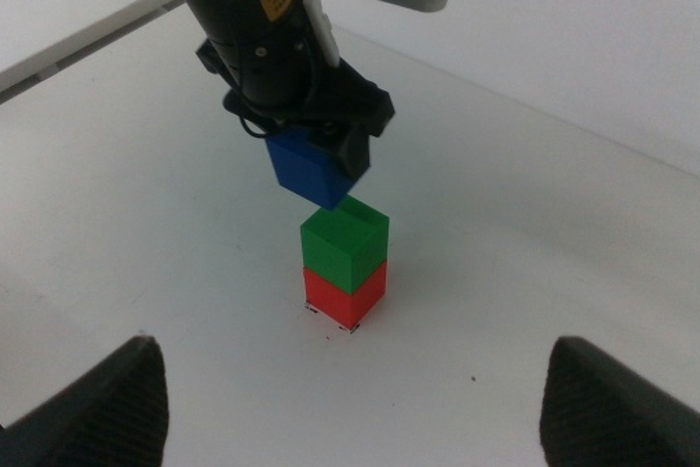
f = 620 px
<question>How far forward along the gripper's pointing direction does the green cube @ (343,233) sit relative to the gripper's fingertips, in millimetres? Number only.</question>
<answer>334</answer>
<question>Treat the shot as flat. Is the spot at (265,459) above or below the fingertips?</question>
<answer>below</answer>
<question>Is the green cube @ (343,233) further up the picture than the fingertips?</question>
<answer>yes</answer>
